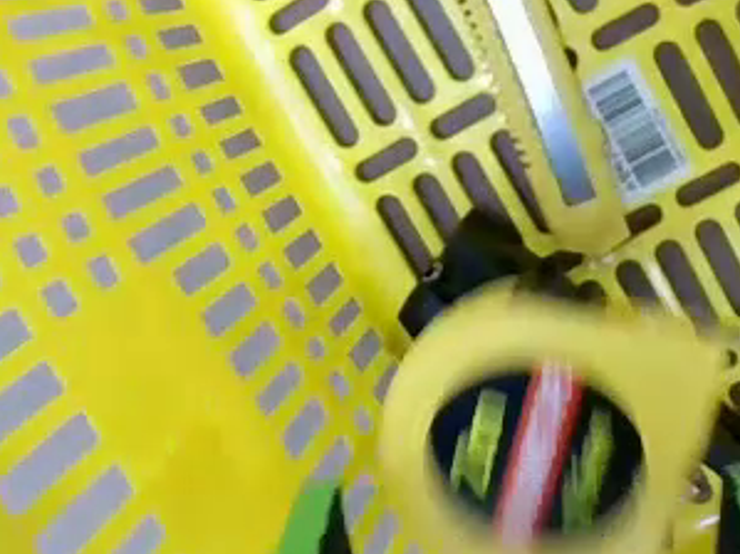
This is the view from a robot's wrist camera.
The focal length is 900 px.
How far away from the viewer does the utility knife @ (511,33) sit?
About 248 mm from the camera.
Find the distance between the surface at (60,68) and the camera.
That's 206 mm.
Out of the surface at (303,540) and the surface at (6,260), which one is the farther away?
It would be the surface at (6,260).
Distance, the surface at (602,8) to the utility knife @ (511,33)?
I get 28 mm.
